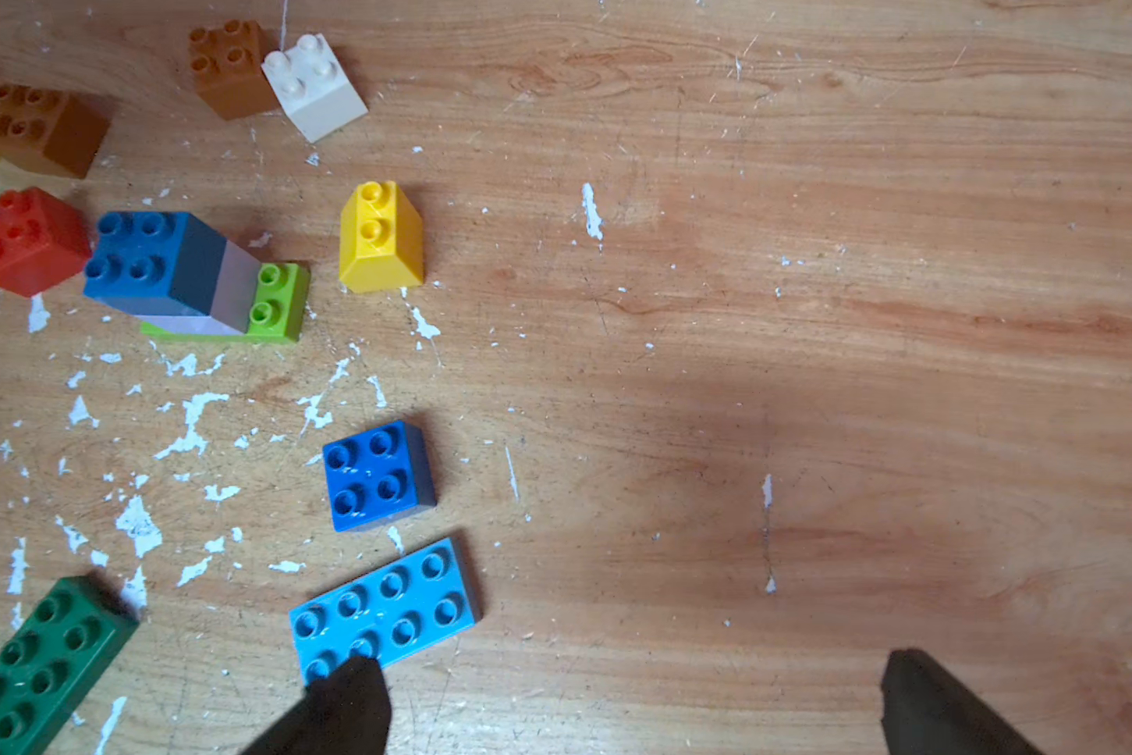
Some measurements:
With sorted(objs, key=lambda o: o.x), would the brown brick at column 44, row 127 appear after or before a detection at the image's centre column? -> before
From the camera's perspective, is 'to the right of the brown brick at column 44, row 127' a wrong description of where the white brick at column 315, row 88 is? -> no
